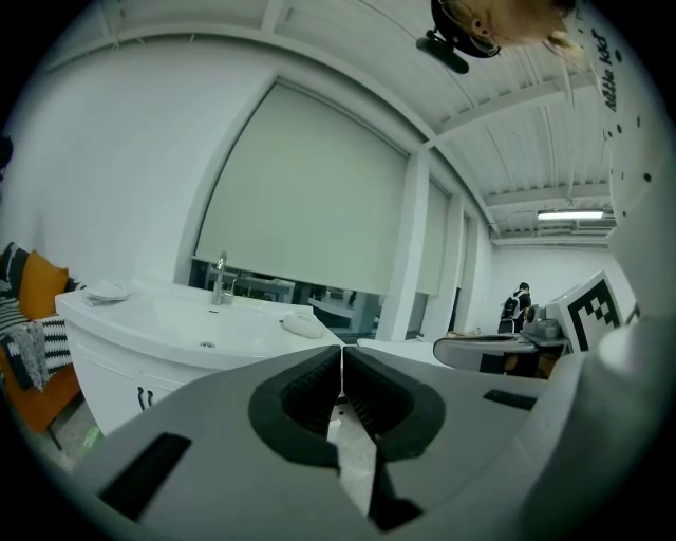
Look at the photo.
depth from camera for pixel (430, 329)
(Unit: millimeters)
approximately 2031 mm

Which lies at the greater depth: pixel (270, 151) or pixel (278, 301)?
pixel (278, 301)

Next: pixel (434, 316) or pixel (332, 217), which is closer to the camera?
pixel (332, 217)

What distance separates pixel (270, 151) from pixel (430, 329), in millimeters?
approximately 2709 mm

